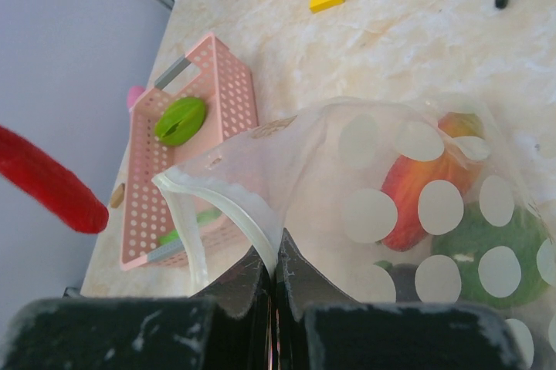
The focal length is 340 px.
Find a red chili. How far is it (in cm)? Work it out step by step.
Pixel: (25, 162)
Endpoints: (16, 186), (42, 150)
Size in the image = √((42 − 16)² + (186 − 150)²) = 44 px
Physical size ≈ 2.6 cm
Distance = focal length × physical size ÷ size in the image = 340 × 2.6 ÷ 44 = 20.1 cm
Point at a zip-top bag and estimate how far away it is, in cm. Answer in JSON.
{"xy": [388, 177], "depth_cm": 18.4}
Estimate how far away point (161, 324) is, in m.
0.03
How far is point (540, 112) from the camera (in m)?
0.26
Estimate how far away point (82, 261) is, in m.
0.73
